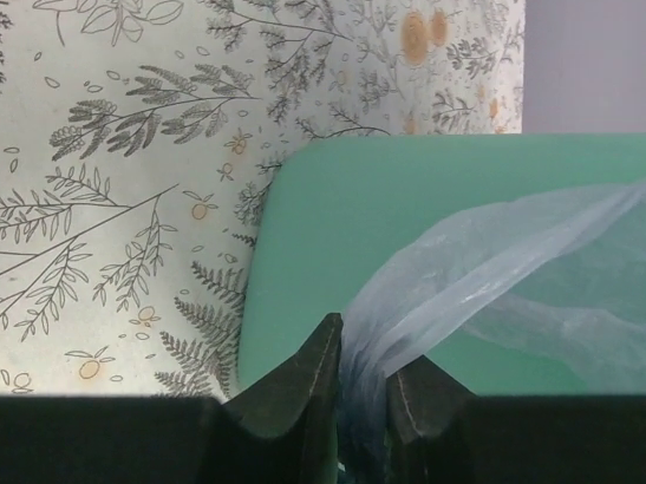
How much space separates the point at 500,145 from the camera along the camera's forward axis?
0.717 feet

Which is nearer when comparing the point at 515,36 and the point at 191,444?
the point at 191,444

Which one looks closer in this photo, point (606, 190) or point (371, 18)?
point (606, 190)

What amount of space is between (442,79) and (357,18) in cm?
12.7

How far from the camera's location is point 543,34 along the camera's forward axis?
0.61 m

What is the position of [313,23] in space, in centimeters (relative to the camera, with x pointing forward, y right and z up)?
(30.4, -0.5, 12.9)

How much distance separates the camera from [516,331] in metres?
0.21

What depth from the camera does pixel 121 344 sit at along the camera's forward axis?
24.2cm

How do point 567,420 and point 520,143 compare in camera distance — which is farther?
point 520,143

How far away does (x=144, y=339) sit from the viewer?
9.86 inches

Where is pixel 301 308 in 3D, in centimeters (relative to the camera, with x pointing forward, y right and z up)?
(26.6, -1.0, -3.5)

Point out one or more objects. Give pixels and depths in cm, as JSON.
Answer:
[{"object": "bag", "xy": [528, 248], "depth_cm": 19.1}]

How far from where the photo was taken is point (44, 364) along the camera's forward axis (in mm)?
216

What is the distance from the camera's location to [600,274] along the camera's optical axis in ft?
0.65

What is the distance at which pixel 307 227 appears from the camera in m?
0.27

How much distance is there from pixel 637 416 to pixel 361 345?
0.318 ft

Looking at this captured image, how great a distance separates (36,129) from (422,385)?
7.18 inches

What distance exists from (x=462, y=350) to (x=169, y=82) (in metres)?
0.18
